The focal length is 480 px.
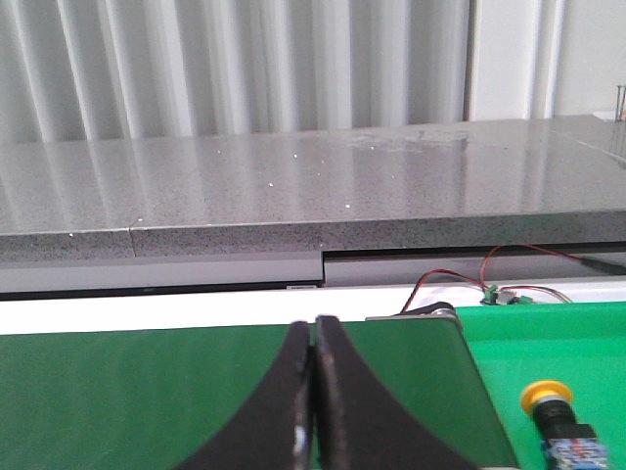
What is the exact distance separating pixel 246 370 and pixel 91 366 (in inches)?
4.73

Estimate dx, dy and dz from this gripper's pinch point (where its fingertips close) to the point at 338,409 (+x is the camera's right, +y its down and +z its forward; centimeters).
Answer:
(0.1, -0.3, -4.2)

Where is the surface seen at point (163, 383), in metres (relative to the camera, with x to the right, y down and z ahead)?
(-0.104, 0.114, 0.346)

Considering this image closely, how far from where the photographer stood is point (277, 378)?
85 millimetres

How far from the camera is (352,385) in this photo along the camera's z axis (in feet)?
0.268

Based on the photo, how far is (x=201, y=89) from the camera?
1015 mm

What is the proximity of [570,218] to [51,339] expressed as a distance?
534 mm

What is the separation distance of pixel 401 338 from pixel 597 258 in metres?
0.348

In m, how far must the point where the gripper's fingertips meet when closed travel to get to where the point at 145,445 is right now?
0.231

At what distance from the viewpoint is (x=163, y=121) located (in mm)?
1041

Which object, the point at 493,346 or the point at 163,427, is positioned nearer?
the point at 163,427

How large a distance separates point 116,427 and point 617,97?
3.634 ft

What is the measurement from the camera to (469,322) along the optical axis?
0.473m

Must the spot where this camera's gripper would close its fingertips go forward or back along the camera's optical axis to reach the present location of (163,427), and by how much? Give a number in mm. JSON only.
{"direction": "forward", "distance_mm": 192}

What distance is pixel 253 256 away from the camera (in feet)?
1.909

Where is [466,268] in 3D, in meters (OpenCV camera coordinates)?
(0.191, 0.055, 0.590)

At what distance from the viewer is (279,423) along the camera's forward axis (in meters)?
0.071

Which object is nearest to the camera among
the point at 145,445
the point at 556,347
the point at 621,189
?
the point at 145,445

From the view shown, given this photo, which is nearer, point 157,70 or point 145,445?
point 145,445

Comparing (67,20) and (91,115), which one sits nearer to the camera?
(67,20)

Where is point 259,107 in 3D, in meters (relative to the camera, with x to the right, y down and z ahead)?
(-0.107, -0.248, 1.027)

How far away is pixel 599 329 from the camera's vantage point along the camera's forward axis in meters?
0.468

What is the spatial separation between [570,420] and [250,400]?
349 millimetres

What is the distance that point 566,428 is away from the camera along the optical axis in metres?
0.337

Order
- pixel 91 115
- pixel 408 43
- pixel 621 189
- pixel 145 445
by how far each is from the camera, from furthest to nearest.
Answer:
pixel 91 115 > pixel 408 43 > pixel 621 189 > pixel 145 445

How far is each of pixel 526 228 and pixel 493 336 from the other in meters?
0.144

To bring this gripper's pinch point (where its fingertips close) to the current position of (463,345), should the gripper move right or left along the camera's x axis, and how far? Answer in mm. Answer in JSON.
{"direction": "right", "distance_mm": 113}
